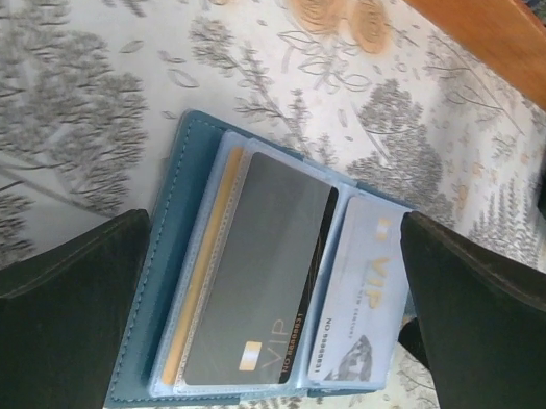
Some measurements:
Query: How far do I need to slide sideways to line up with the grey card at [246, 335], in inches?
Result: Left: 0.4 in.
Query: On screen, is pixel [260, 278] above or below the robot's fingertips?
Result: Below.
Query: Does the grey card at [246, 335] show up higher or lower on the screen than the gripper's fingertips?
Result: Lower.
